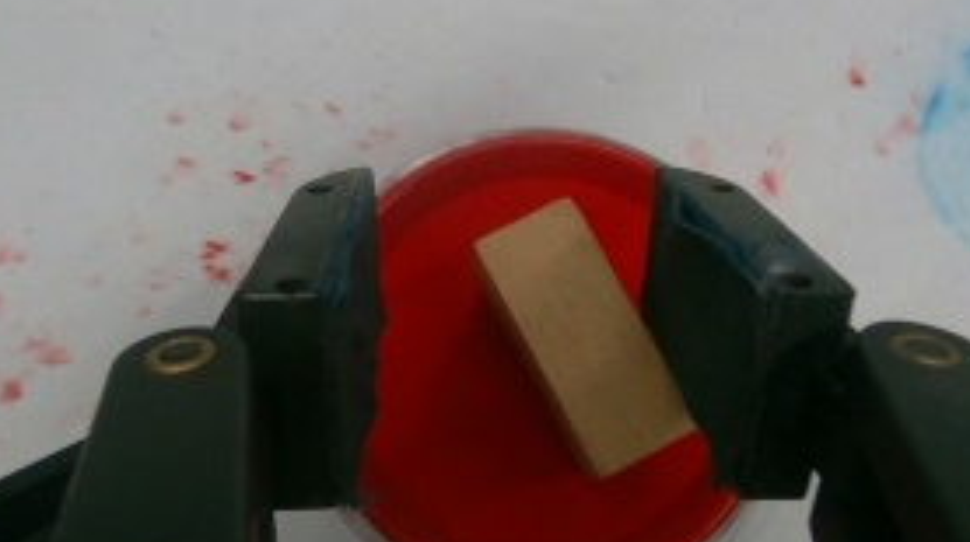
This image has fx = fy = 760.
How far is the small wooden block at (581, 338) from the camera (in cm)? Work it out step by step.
Actual size ≈ 1.6 cm
Endpoints: (530, 366), (632, 311)
Size in pixels = √((632 - 530)² + (366 - 311)²) = 116 px
Distance from the camera = focal length × actual size / size in pixels = 760 × 1.6 / 116 = 10.5 cm
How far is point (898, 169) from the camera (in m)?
0.146
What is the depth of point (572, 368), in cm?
10.3
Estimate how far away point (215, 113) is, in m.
0.149
